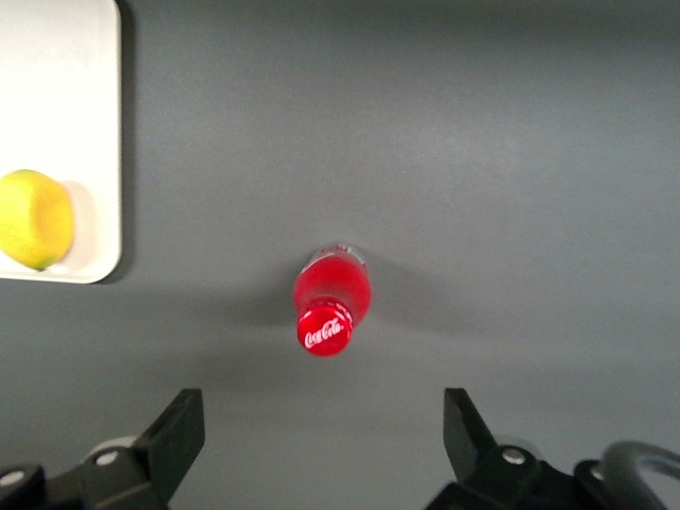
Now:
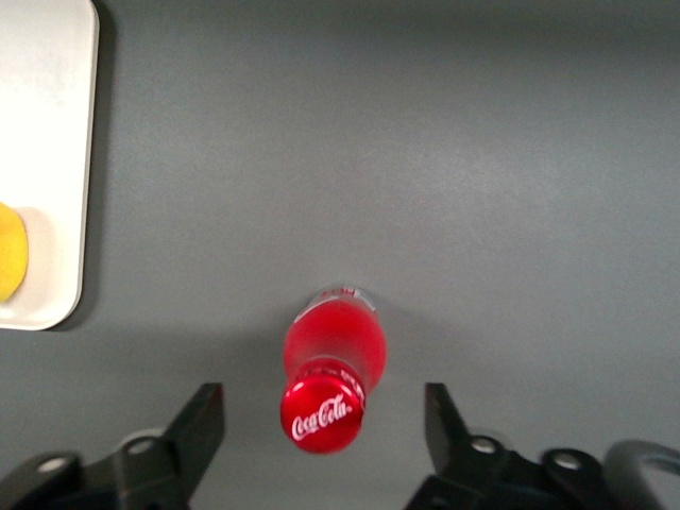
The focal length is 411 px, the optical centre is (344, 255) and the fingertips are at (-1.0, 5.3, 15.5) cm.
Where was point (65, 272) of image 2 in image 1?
[106, 235]
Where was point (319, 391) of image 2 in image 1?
[322, 316]
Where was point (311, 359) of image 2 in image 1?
[316, 297]
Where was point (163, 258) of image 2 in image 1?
[187, 222]
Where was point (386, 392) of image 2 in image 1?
[373, 328]
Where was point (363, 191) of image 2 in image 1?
[355, 164]
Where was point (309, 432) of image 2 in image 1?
[316, 343]
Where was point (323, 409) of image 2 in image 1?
[325, 327]
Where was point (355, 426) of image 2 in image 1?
[346, 339]
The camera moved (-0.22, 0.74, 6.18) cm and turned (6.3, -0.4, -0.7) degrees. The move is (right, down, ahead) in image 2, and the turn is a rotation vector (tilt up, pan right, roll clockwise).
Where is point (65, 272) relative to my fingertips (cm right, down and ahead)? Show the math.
Match in image 1: (106, 235)
Lens distortion: small
Corrected for the turn = (106, 235) rotated by (-6.3, 0.4, 0.7) degrees = (110, 277)
Shift in x = 110 − 65 = 45 px
Pixels from centre = 110 − 344 = -234 px
Depth = (focal length × move right − pixels from centre × move ahead) / shift = (411 × (-0.22) − (-234) × 6.18) / 45 = (-90.42 − (-1446.12)) / 45 = 1355.7 / 45 = 30.1 cm
Right of the camera ≈ -20.7 cm
Down from the camera ≈ 1.3 cm
From the fingertips = (right, down, depth) − fingertips = (-20.7, 1.3, 30.1) − (-1.0, 5.3, 15.5) = (-19.7, -4.0, 14.6) cm
Would closing now pinch that exact spot? no
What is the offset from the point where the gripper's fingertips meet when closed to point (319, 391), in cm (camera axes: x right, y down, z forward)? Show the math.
Match in image 1: (322, 316)
Lens distortion: small
Corrected for the turn = (322, 316) rotated by (-6.3, 0.4, 0.7) degrees = (323, 363)
Shift in y = 363 − 391 = -28 px
Pixels from centre = 363 − 255 = 108 px
Depth = (focal length × move down − pixels from centre × move ahead) / shift = (411 × 0.74 − 108 × 6.18) / (-28) = (304.14 − 667.44) / (-28) = -363.3 / (-28) = 13.0 cm
Right of the camera = (x − centre x) × depth / focal length = (319 − 344) × 13.0 / 411 = -0.8 cm
Down from the camera = (y − centre y) × depth / focal length = (391 − 255) × 13.0 / 411 = 4.3 cm
From the fingertips = (right, down, depth) − fingertips = (-0.8, 4.3, 13.0) − (-1.0, 5.3, 15.5) = (0.2, -1.0, -2.5) cm
Would closing now pinch that exact spot? maybe
